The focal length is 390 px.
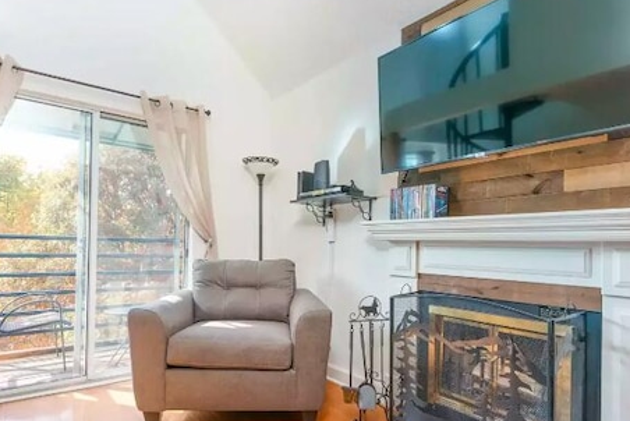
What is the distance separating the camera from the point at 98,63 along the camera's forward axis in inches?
43.4

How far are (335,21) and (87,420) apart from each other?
7.06 feet

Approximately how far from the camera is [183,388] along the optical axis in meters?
1.81

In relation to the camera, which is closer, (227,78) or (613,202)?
(613,202)

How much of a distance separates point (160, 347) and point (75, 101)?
1631 mm

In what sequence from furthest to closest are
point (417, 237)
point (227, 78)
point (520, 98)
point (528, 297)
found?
1. point (227, 78)
2. point (417, 237)
3. point (528, 297)
4. point (520, 98)

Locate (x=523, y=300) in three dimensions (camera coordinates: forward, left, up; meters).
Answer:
(1.69, -0.88, -0.39)

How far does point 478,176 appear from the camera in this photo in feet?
6.20

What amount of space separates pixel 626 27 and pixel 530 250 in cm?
88

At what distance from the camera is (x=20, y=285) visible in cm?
230

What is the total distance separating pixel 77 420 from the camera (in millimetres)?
1900

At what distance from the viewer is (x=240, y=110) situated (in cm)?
314

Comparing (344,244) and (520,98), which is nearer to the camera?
(520,98)

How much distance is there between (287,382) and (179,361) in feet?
1.73

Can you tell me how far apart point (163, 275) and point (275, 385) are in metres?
1.36

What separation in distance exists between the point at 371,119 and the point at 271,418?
178 cm

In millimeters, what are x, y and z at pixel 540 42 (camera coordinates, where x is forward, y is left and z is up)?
(1071, -581, 433)

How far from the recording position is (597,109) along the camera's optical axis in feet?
4.22

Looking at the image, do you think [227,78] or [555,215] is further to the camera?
[227,78]

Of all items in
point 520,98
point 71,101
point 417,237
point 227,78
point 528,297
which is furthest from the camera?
point 227,78

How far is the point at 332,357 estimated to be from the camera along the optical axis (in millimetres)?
2607

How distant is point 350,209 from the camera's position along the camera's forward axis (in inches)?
100

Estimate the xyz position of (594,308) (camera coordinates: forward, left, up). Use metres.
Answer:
(1.49, -1.04, -0.37)
